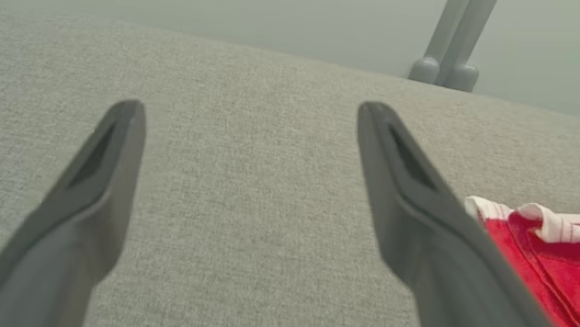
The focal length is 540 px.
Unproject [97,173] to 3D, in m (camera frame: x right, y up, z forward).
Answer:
(-0.032, -0.002, 0.088)

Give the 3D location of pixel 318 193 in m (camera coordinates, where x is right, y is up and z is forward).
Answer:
(0.016, -0.016, 0.301)

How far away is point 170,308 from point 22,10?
0.933 ft

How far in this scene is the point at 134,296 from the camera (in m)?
0.227

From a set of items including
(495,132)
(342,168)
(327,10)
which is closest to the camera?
(342,168)

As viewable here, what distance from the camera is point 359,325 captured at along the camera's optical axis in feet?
0.811

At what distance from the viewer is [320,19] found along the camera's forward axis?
67.3 centimetres

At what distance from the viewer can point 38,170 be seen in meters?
0.264

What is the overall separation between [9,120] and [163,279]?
13.5 centimetres

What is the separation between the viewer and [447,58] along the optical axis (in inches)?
28.14

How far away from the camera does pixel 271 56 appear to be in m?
0.414

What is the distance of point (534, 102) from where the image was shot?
779 mm

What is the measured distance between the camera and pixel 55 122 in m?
0.292

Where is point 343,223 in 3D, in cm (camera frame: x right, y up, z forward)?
(2.8, -3.0, 28.9)

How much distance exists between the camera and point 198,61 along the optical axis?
1.244 ft

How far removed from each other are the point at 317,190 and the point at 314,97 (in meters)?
0.096

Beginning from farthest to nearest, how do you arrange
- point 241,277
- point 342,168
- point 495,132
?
point 495,132
point 342,168
point 241,277

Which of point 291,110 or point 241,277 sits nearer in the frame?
point 241,277

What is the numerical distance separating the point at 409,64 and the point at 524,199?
1.349 feet

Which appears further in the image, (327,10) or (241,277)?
(327,10)

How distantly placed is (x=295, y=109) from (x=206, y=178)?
9.6 centimetres

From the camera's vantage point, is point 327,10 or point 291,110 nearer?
point 291,110

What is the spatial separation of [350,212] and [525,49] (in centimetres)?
53.9
